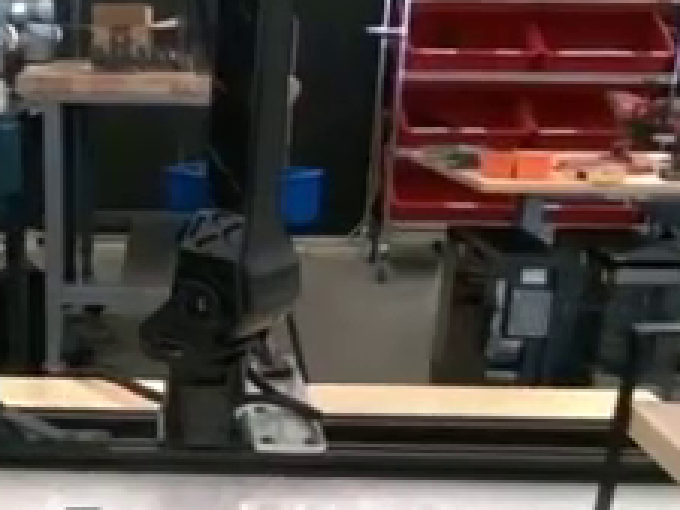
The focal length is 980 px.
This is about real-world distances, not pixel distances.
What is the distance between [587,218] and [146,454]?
106.20 inches

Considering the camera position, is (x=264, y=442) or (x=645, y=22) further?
(x=645, y=22)

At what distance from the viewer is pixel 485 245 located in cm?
294.3

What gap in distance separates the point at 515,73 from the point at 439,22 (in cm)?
33.5

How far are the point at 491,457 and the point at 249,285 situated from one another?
0.197 meters

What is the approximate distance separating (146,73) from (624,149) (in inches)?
59.22

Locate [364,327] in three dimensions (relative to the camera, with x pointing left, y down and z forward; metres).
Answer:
(-0.068, 0.254, 3.492)

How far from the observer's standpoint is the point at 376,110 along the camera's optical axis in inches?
157.25

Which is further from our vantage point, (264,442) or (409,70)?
(409,70)

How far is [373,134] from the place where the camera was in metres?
4.023

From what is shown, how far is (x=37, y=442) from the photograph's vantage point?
0.608 metres

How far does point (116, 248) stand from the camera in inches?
119.28

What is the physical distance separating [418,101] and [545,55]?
470 millimetres

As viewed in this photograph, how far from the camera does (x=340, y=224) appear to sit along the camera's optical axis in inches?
161.04

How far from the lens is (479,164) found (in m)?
3.080

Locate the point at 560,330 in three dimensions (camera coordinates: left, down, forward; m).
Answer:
(-0.565, 0.211, 2.826)

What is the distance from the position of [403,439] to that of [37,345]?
7.166 feet

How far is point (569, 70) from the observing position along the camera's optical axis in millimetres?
3955

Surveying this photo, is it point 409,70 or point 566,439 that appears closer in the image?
point 566,439

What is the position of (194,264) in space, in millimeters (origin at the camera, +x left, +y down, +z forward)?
(92, 5, 620)

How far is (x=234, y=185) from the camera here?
60.7cm
